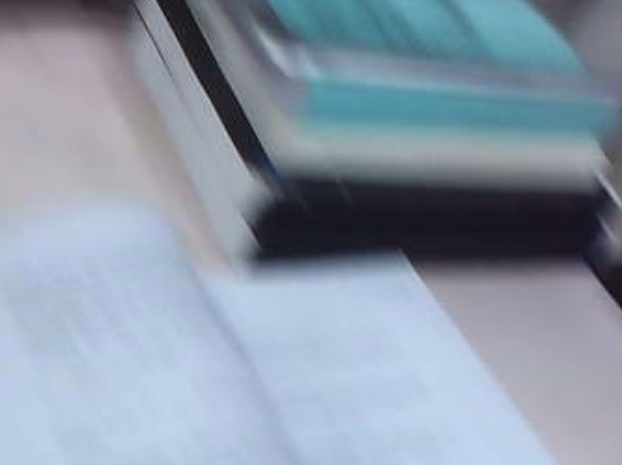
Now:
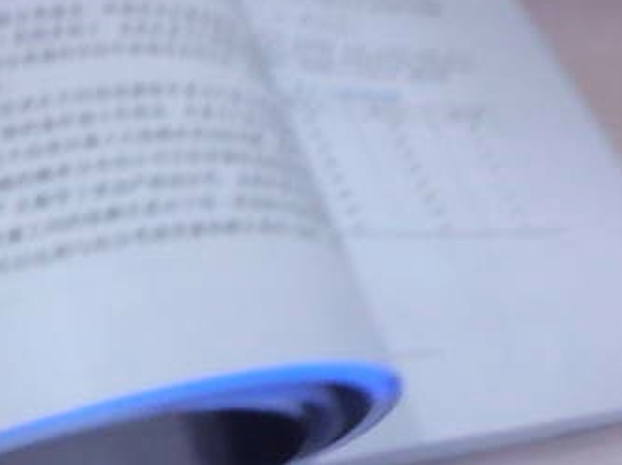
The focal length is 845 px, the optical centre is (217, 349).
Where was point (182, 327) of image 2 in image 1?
out of view
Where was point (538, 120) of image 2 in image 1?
[507, 464]
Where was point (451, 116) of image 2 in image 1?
out of view
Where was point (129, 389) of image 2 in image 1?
out of view
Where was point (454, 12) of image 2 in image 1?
[431, 377]
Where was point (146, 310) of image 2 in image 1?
out of view
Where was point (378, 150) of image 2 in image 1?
out of view
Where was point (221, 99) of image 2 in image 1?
out of view
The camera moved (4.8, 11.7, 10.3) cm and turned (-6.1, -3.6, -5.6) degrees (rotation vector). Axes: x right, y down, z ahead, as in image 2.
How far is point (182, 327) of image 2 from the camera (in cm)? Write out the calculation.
Match in image 1: out of view, so can't triangulate
Depth ≈ 14.4 cm
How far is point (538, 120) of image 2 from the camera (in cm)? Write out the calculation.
Match in image 1: (507, 464)
Lens distortion: small
Corrected for the turn = (507, 464) rotated by (6.1, 3.6, 5.6) degrees = (556, 406)
Parallax in y = 406 - 120 = 286 px
Pixels from centre = 406 - 349 = 57 px
Depth = (focal length · move down - pixels from centre · move ahead) / parallax = (845 · 11.7 - 57 · 10.3) / 286 = (9886.5 - 587.1) / 286 = 9299.4 / 286 = 32.5 cm
